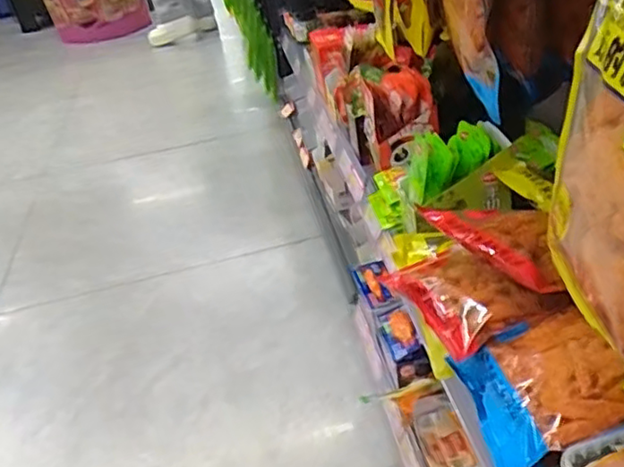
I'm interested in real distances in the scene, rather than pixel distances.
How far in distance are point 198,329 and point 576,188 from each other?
1.134 metres

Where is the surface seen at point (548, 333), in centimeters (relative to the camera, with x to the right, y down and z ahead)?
(22.8, 9.6, 60.8)

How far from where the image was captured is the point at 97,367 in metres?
1.372

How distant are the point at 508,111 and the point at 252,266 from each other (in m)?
0.794

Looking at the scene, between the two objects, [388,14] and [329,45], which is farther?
[329,45]

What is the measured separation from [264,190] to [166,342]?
0.662 meters

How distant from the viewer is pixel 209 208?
1.905 metres

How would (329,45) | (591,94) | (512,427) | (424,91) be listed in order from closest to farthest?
1. (591,94)
2. (512,427)
3. (424,91)
4. (329,45)

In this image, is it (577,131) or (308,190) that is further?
(308,190)

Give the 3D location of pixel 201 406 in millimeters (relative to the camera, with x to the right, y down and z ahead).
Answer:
(-195, 316, 1240)

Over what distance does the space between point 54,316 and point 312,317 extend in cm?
59.8

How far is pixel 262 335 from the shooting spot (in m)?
1.399

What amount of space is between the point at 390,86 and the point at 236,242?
2.444ft

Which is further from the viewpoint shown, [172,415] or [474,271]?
[172,415]

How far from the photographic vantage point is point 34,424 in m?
1.291

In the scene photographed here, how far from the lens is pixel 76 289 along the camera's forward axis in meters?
1.646

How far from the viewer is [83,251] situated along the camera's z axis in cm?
177.9

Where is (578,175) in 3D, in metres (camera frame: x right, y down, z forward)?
(0.182, -0.039, 0.428)

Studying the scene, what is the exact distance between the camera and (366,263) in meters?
1.206

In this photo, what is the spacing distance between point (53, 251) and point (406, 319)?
1.131 metres

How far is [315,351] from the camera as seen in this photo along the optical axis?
4.240ft

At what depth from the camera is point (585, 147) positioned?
0.413 m

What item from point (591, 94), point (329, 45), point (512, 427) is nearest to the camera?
point (591, 94)
